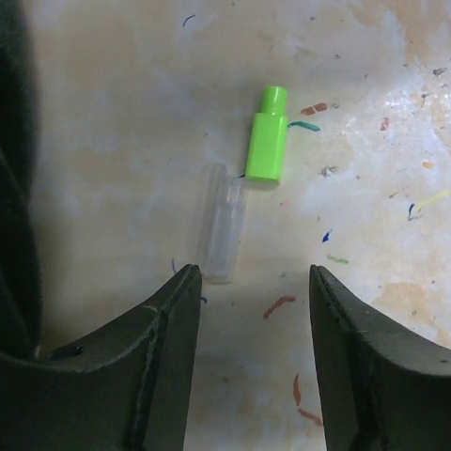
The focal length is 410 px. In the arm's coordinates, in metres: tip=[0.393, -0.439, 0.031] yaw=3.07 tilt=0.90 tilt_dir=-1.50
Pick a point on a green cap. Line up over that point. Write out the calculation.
Green cap: at (269, 132)
Spot straight below the gripper: (259, 274)
Gap right in the image ~ 0.005 m
Gap up in the image ~ 0.055 m
Image right, in the arm's axes = (cos(yaw), sin(yaw)) = (cos(3.07), sin(3.07)) = (-0.997, 0.072)
Image up, in the arm's axes = (-sin(yaw), cos(yaw)) = (-0.072, -0.997)
Move = gap right * image right + gap up * image up = 0.005 * (-0.997, 0.072) + 0.055 * (-0.072, -0.997) = (-0.009, -0.054) m
Target = tip + move = (0.393, -0.439) + (-0.009, -0.054) = (0.384, -0.493) m
Distance to move = sqrt((-0.009)**2 + (-0.054)**2) = 0.055 m
Lined up to begin with (within 0.02 m)? 0.055 >= 0.02, so no
